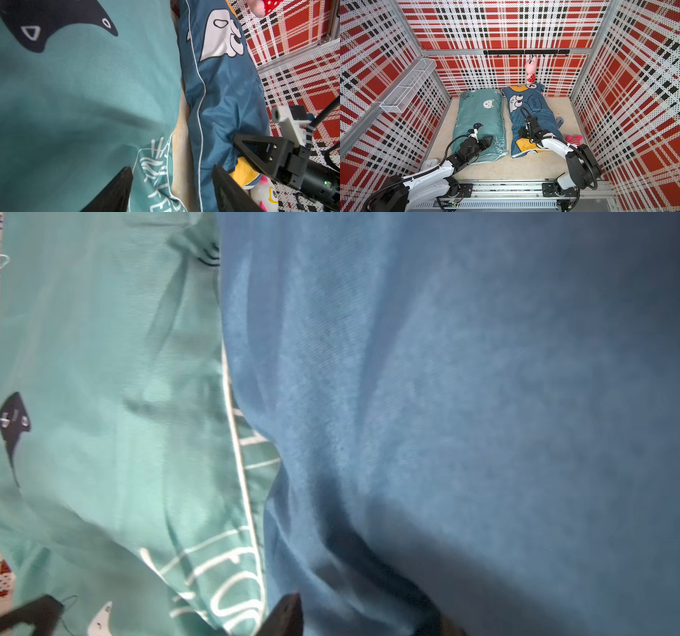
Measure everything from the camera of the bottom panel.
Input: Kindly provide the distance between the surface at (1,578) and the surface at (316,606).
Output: 0.698 m
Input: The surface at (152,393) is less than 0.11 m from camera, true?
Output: no
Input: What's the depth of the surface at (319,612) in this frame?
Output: 0.095 m
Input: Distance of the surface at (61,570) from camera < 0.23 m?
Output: no
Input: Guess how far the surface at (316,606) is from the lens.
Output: 0.096 m
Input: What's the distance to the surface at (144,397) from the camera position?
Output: 0.183 m
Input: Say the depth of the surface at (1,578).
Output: 0.523 m
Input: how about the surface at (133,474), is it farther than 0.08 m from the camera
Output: yes
